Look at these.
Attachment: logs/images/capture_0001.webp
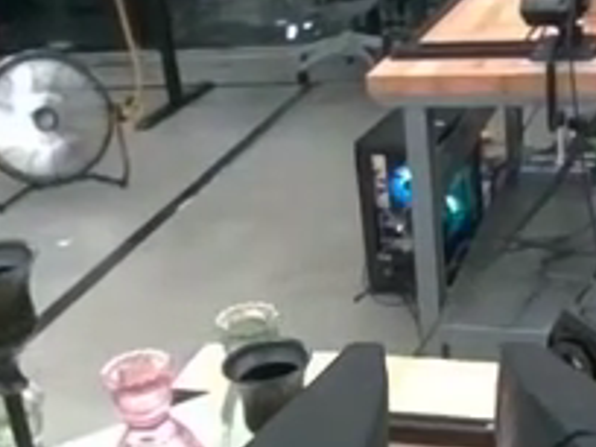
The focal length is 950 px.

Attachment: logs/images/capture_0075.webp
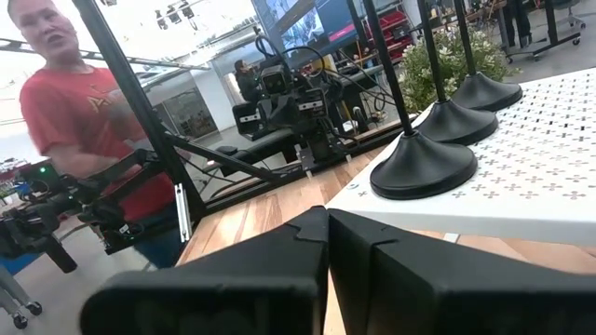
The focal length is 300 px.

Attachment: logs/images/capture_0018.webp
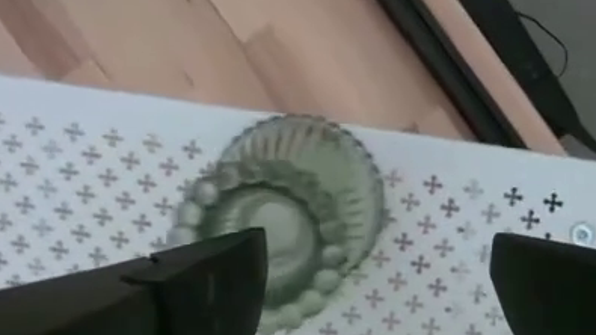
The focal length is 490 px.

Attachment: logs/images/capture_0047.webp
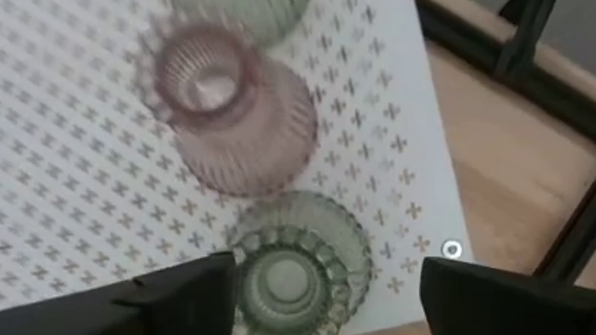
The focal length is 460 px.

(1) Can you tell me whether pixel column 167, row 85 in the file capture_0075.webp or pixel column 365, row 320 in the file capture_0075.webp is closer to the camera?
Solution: pixel column 365, row 320 in the file capture_0075.webp
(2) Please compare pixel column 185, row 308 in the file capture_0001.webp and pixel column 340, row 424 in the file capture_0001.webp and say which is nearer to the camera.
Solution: pixel column 340, row 424 in the file capture_0001.webp
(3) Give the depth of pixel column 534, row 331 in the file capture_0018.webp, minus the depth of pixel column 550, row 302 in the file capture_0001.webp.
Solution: -226 cm
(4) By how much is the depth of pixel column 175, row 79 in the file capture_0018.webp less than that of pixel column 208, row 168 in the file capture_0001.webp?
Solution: 372 cm
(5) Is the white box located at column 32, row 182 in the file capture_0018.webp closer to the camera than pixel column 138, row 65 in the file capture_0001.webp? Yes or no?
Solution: yes
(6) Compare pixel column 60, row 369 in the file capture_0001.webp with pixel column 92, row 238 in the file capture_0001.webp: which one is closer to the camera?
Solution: pixel column 60, row 369 in the file capture_0001.webp
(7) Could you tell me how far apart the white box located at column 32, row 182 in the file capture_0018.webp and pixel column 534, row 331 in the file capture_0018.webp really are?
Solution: 19 cm
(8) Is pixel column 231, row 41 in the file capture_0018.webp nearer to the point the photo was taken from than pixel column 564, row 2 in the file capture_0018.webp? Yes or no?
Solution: yes
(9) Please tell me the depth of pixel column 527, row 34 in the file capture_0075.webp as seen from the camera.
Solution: 385 cm
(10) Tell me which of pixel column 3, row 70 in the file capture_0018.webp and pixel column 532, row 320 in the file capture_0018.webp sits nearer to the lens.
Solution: pixel column 532, row 320 in the file capture_0018.webp
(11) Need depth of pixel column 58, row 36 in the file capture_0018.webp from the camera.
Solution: 37 cm
